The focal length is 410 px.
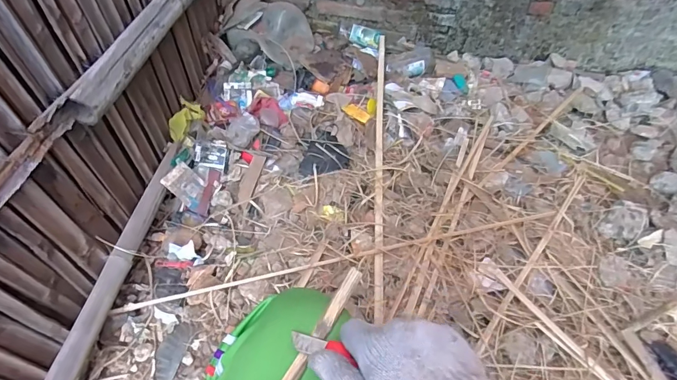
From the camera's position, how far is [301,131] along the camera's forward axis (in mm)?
1069

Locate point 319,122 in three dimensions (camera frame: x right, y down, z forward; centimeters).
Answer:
(-5.1, -18.1, 109.0)

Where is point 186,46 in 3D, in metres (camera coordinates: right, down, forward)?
(-0.388, -0.366, 1.046)

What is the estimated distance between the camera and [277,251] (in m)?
0.887

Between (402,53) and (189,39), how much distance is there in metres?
0.621

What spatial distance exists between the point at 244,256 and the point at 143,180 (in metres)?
0.287

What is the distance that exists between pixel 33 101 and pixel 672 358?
118.4 cm

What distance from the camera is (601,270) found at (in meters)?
0.884

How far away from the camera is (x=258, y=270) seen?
2.851 ft

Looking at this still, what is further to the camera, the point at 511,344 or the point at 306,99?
the point at 306,99

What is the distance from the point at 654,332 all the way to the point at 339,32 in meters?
1.076

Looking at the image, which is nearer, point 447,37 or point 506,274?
point 506,274

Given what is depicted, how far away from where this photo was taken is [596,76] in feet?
4.322

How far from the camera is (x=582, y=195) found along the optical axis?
3.395 ft

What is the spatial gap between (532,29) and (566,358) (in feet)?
3.088

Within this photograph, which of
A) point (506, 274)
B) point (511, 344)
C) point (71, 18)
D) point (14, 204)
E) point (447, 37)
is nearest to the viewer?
point (14, 204)

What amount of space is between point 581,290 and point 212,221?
0.807m

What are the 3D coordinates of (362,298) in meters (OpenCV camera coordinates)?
(0.049, 0.221, 0.837)

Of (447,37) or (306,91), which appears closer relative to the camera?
(306,91)

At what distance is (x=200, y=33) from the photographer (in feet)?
3.656

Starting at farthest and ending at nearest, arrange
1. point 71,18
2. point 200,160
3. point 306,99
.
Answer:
1. point 306,99
2. point 200,160
3. point 71,18

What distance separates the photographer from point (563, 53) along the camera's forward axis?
1288 millimetres

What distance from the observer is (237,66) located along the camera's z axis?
3.818 ft
